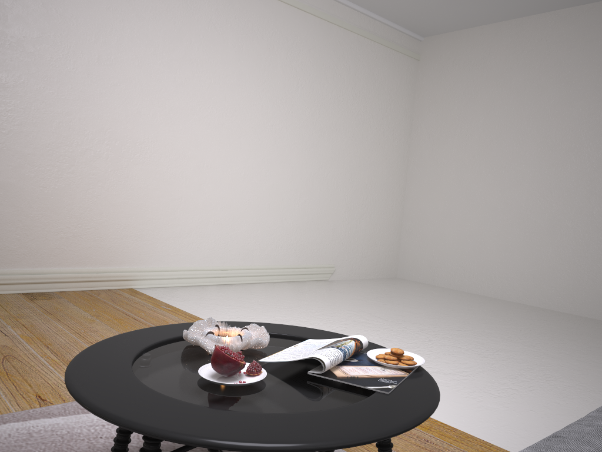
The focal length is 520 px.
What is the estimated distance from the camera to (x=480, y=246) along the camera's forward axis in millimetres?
6190

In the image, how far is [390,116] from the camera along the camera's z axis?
6661 millimetres

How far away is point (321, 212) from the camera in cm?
600

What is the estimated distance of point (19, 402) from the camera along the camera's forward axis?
2.03 meters

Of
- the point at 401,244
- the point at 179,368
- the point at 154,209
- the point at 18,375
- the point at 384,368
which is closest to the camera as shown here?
the point at 179,368

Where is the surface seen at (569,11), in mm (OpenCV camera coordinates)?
(2631, -2285, 5538)

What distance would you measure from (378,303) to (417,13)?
11.3 ft

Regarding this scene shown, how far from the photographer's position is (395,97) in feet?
22.0

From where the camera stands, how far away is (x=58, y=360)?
2.55 m

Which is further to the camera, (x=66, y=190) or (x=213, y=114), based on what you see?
(x=213, y=114)

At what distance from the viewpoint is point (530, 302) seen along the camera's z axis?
5.72 metres

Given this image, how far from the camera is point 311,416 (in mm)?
1076

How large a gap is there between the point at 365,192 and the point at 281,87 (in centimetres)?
175

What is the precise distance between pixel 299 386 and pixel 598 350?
3.41 meters

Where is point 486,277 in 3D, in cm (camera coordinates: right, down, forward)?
(193, 60, 611)

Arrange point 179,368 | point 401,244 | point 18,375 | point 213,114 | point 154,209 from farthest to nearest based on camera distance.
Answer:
point 401,244 > point 213,114 > point 154,209 > point 18,375 > point 179,368

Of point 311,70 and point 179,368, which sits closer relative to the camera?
point 179,368

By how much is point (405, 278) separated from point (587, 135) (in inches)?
110

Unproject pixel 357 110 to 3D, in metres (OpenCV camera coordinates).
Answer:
(0.42, -1.38, 6.24)

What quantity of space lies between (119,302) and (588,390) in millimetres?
3212

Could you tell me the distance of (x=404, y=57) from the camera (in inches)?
265

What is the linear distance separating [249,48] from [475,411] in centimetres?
402

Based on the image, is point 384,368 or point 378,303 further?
point 378,303
